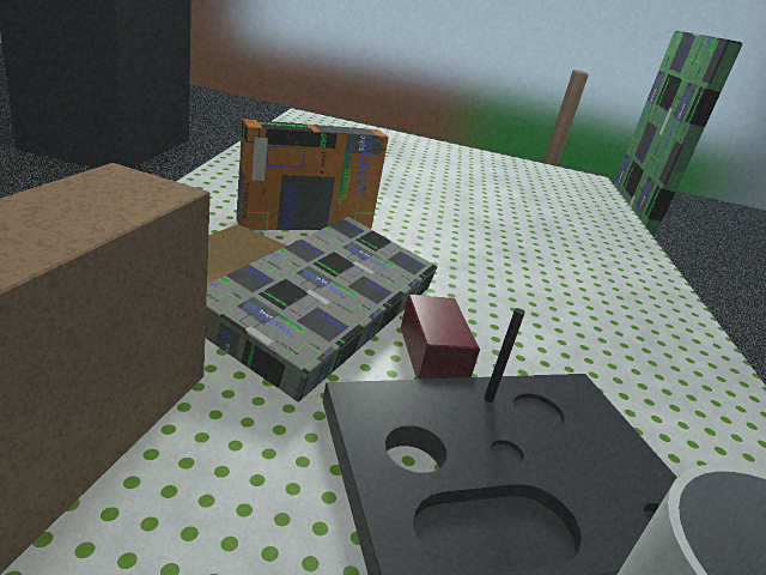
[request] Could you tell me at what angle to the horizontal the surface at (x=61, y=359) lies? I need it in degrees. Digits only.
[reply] 90
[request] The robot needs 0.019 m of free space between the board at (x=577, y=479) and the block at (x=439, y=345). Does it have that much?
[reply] No.
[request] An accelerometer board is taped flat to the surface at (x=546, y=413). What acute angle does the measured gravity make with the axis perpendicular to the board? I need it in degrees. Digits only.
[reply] 0
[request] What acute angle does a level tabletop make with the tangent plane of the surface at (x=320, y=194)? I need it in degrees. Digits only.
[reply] 90
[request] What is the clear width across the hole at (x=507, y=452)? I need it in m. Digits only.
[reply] 0.017
